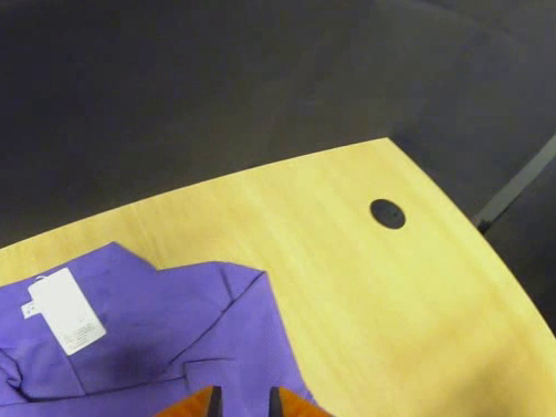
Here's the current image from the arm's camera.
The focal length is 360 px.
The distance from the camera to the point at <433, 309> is 0.405 m.
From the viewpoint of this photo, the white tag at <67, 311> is 0.303 m away.
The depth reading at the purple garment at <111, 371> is 0.273 m.
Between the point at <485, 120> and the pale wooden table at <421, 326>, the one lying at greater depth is the point at <485, 120>.
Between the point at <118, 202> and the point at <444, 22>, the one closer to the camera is the point at <444, 22>.
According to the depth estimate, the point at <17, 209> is 0.295 m from the camera.
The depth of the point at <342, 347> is 0.346 m.
